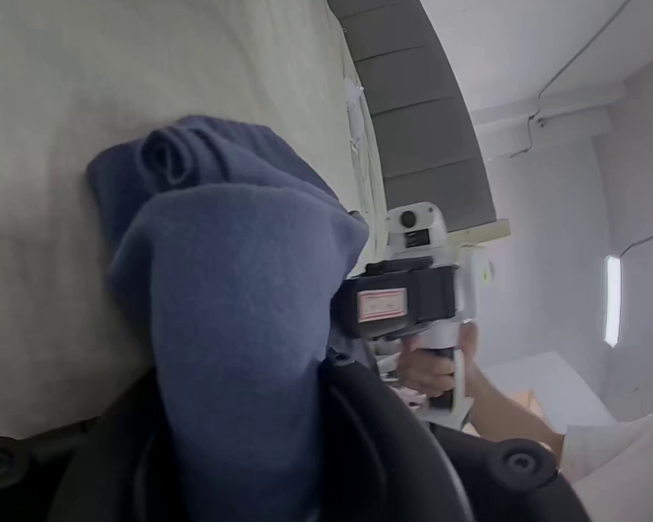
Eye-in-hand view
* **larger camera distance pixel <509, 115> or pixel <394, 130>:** pixel <509, 115>
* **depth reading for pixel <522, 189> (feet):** 9.5
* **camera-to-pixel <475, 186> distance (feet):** 2.5
